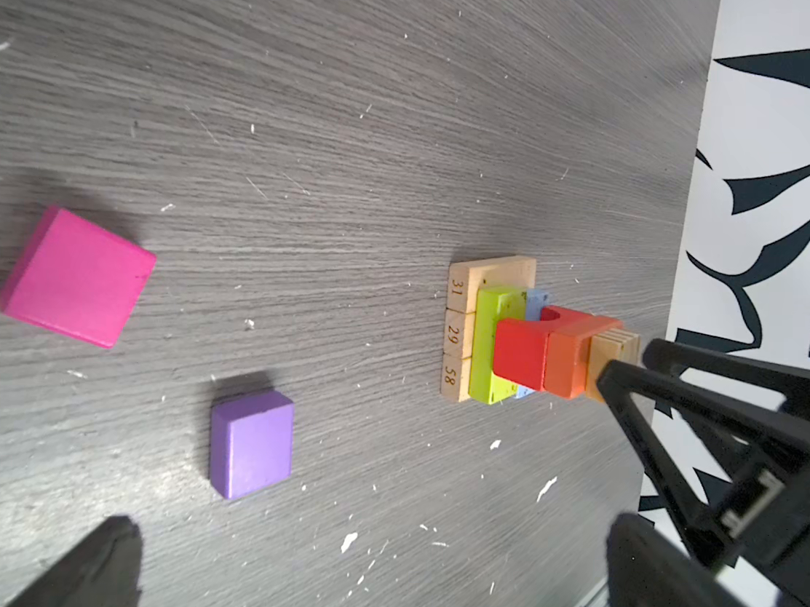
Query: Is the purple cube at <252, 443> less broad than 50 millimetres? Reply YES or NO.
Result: YES.
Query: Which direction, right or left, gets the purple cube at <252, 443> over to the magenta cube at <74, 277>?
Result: Left.
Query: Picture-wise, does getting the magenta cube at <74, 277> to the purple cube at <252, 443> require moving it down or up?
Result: Down.
